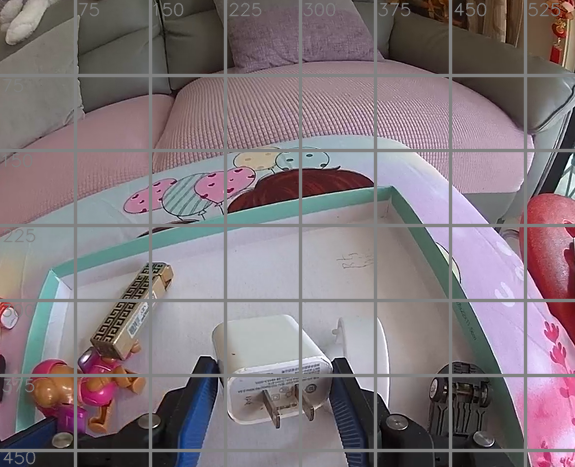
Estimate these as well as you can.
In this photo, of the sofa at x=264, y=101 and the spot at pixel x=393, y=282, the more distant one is the sofa at x=264, y=101.
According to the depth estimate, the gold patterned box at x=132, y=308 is six inches from the camera.
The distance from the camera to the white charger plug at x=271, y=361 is four inches.
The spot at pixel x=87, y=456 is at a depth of two inches.
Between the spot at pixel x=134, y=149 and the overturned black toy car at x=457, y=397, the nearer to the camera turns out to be the overturned black toy car at x=457, y=397.
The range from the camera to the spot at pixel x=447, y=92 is twenty-one inches.
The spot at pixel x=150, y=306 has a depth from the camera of seven inches.
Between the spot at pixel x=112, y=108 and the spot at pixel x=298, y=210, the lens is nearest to the spot at pixel x=298, y=210.
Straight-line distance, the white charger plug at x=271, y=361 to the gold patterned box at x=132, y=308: four inches.
